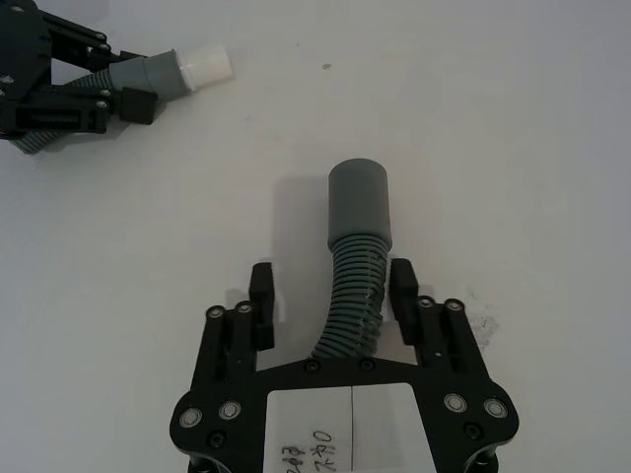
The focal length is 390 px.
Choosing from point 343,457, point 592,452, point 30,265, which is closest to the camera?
point 343,457

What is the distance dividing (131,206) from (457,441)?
0.205 metres

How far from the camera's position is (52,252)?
0.730 feet

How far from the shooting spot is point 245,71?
0.817 ft

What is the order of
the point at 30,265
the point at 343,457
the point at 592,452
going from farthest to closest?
1. the point at 30,265
2. the point at 592,452
3. the point at 343,457

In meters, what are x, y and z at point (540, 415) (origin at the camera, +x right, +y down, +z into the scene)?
(0.096, 0.076, 0.163)

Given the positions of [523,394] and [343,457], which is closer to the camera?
[343,457]

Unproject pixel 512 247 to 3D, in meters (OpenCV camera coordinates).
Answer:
(0.095, 0.005, 0.185)

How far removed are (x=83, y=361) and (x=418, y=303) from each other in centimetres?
17.2

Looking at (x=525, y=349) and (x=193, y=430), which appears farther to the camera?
(x=525, y=349)

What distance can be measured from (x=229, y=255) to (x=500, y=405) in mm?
143

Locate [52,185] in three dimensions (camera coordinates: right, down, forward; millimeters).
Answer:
(-163, -32, 241)

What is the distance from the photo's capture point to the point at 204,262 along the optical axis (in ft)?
0.682

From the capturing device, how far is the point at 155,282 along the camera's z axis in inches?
8.29

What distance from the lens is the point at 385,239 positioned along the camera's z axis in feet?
0.566

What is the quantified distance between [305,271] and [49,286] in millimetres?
144

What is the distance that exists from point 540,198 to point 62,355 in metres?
0.257

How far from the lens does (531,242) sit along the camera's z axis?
0.604 feet

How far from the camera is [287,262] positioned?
0.200 meters

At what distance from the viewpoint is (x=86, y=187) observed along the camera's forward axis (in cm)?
23.6

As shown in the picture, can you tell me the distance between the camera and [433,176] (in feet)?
0.672

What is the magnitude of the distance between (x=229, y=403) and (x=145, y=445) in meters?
0.103
